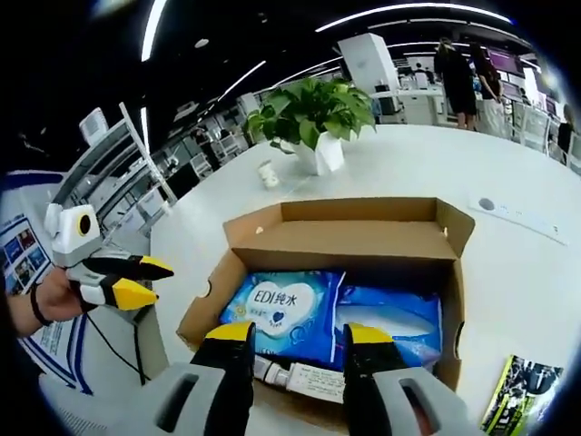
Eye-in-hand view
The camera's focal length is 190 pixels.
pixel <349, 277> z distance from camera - 20 cm
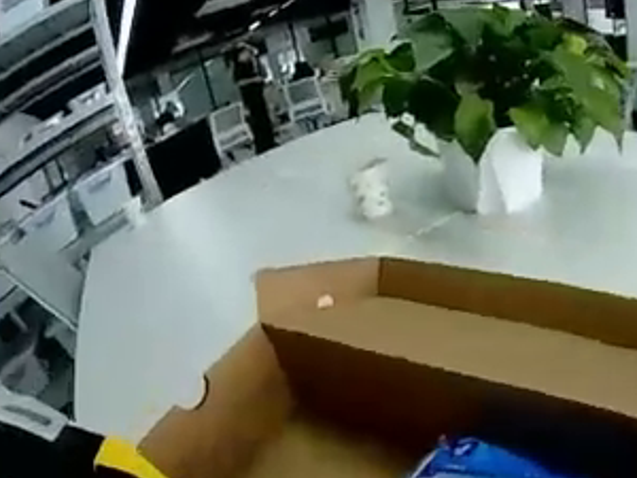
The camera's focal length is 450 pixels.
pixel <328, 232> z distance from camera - 71 cm
